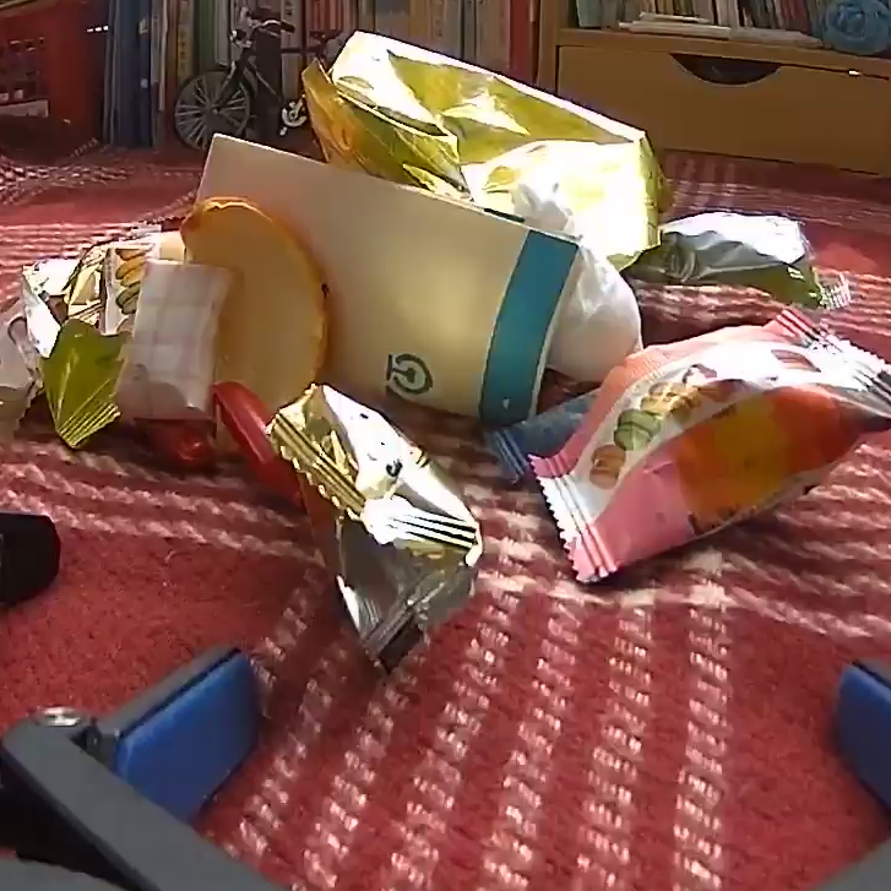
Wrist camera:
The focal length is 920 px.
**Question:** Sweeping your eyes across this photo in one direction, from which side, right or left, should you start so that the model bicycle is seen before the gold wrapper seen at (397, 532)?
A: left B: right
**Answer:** A

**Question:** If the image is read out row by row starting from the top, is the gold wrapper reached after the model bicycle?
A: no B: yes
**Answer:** B

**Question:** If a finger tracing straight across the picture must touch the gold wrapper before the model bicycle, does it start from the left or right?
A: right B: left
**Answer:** A

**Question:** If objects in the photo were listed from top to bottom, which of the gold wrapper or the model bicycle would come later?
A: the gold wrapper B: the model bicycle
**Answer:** A

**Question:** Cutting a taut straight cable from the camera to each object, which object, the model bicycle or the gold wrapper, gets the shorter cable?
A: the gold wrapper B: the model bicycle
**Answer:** A

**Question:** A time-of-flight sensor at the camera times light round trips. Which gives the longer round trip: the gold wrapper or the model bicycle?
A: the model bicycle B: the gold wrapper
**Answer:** A

